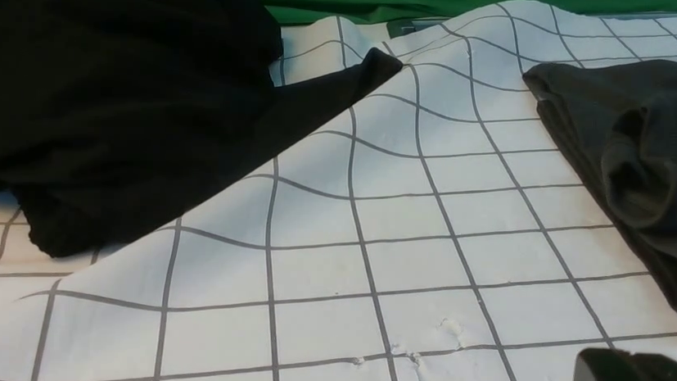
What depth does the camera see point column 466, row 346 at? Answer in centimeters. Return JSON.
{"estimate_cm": 30.9}

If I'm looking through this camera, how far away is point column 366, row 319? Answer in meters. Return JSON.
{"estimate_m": 0.323}

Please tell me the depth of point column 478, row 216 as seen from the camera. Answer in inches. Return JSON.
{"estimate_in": 15.3}

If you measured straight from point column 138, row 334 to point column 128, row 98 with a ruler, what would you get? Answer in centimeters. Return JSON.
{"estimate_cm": 12.2}

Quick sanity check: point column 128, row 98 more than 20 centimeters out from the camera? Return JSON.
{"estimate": true}

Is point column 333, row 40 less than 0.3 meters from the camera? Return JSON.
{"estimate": false}

